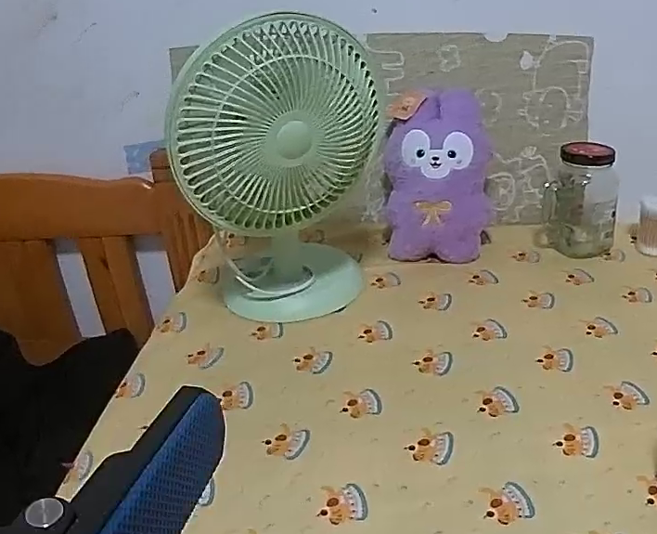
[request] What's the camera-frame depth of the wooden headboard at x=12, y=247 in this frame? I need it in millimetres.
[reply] I'd estimate 892mm.
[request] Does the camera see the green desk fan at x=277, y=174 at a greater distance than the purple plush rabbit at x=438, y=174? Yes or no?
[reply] No.
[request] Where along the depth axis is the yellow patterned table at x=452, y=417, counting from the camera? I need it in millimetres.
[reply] It's roughly 461mm from the lens.
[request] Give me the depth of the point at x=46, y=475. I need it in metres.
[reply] Estimated at 0.771m.
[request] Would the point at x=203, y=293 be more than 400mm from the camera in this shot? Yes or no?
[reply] Yes.
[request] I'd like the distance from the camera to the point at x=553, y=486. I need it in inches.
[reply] 14.7in, roughly.
